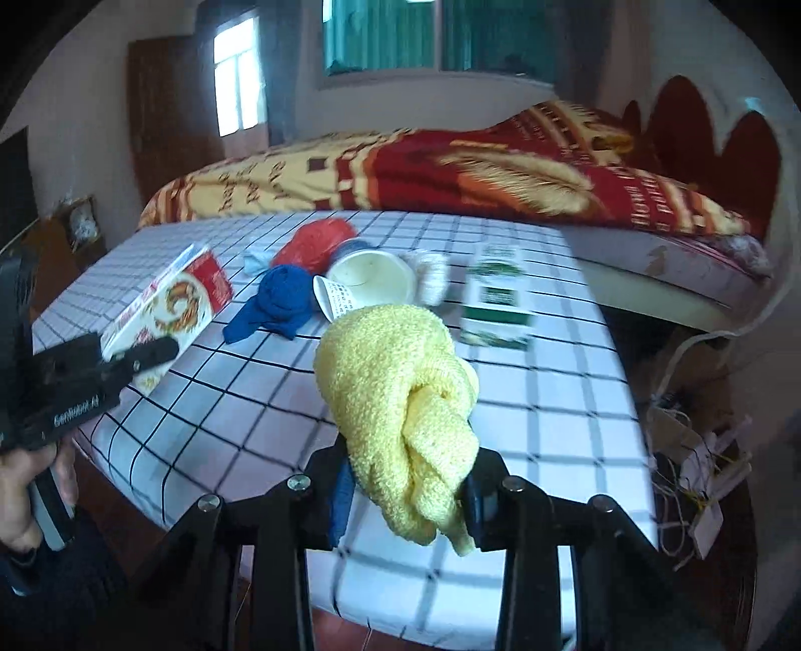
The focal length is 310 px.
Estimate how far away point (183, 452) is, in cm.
17.3
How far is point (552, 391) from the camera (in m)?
0.203
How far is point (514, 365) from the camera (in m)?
0.226
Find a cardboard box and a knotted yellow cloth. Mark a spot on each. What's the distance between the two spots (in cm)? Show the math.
Cardboard box: pixel (496, 301), depth ≈ 22.8 cm
Knotted yellow cloth: pixel (396, 387), depth ≈ 8.6 cm
Gap in the image plane ≈ 8.6 cm
Depth gap = 22.8 - 8.6 = 14.2 cm
Distance = √(gap in the image plane² + depth gap²) = √(8.6² + 14.2²) = 16.6 cm
